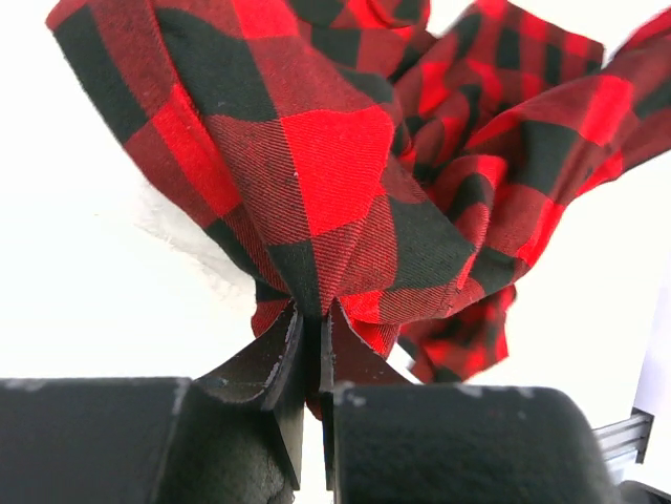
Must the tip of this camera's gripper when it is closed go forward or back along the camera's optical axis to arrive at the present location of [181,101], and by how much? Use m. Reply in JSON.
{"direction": "back", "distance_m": 0.031}

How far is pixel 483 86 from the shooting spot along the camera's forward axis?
31.0 centimetres

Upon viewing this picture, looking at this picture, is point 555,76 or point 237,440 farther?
point 555,76

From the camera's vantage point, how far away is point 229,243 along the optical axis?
0.145 meters

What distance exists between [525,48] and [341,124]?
0.797 feet

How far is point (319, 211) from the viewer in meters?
0.130

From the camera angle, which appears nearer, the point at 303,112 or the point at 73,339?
the point at 303,112

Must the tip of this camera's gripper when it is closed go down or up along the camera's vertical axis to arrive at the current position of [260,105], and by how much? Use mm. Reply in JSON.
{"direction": "up", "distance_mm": 62}

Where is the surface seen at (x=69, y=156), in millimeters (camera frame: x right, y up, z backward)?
(-166, 62, -259)

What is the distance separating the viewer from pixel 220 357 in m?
0.328

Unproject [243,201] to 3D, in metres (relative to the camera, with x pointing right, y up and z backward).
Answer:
(-0.027, 0.017, -0.129)

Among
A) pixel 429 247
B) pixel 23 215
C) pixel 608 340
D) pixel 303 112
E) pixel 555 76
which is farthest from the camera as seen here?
pixel 608 340

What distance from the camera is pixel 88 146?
26.3cm

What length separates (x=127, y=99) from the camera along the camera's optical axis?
12.0 cm

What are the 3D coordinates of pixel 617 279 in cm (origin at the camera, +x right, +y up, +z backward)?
(42.7, -3.6, -61.0)

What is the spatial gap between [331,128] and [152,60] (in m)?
0.055

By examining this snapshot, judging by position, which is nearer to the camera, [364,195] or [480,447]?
[480,447]

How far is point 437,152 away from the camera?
0.306 metres

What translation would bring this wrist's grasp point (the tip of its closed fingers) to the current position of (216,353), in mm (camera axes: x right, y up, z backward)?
(-86, -60, -176)

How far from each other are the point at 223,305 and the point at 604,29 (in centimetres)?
55.9

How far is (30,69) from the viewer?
0.796 feet

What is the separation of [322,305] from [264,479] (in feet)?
0.227

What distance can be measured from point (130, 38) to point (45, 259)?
205 mm

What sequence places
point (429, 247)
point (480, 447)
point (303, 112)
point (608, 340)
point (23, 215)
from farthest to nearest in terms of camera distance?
point (608, 340) > point (23, 215) > point (429, 247) > point (303, 112) > point (480, 447)

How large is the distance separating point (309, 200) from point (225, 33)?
55mm

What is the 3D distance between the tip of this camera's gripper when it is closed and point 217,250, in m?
0.184

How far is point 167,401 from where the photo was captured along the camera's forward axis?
32 millimetres
